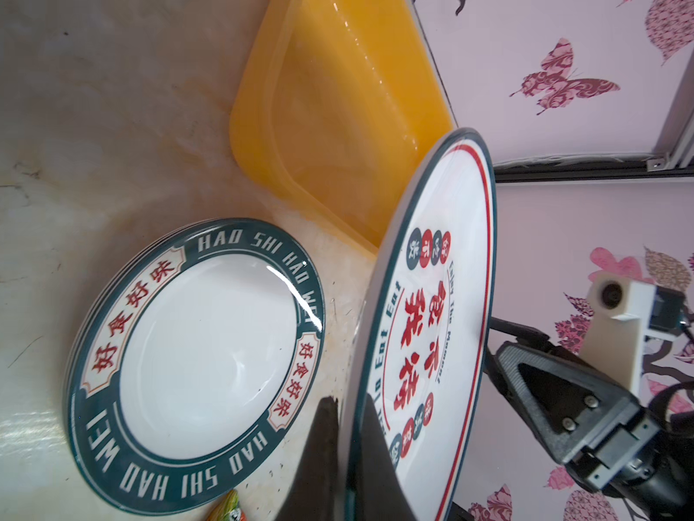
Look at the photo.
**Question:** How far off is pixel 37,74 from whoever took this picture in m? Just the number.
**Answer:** 0.147

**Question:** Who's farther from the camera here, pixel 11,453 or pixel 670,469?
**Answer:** pixel 670,469

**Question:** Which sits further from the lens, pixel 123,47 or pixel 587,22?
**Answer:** pixel 587,22

